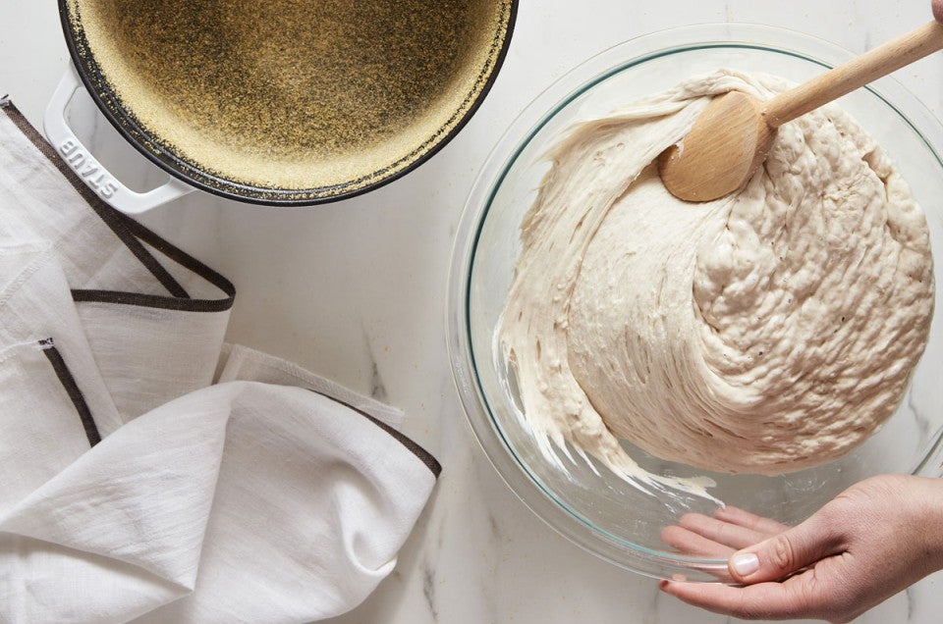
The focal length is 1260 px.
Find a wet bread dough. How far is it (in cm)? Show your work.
Pixel: (719, 294)
Endpoints: (504, 312), (931, 274)
Size in the image = √((931 - 504)² + (312 - 274)²) = 429 px
Physical size ≈ 24.0 cm
Distance = focal length × physical size / size in the image = 1260 × 24.0 / 429 = 70.5 cm
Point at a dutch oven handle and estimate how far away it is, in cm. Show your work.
Pixel: (92, 165)
Endpoints: (47, 106), (147, 208)
Size in the image = √((147 - 47)² + (208 - 106)²) = 143 px
Physical size ≈ 7.8 cm
Distance = focal length × physical size / size in the image = 1260 × 7.8 / 143 = 68.7 cm
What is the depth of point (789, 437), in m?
0.723
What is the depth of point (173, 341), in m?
0.766
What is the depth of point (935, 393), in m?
0.765
